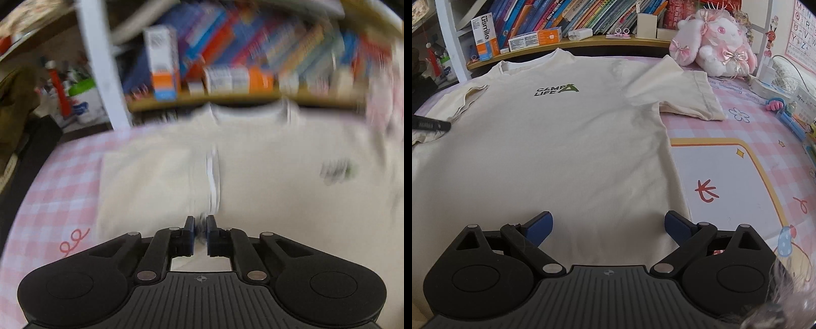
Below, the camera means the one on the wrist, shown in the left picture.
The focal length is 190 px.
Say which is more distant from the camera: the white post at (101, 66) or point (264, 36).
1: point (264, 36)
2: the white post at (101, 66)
1
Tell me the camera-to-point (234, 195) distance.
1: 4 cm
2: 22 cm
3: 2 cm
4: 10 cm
2
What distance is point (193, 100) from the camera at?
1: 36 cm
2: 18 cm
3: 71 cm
1
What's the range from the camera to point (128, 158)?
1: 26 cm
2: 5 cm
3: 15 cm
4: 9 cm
1
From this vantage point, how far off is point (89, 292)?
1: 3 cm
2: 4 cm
2
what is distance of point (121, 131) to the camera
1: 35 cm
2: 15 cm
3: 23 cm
1
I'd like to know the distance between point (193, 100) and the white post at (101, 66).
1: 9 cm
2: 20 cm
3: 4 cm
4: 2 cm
2
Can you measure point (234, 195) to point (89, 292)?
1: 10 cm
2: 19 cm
2
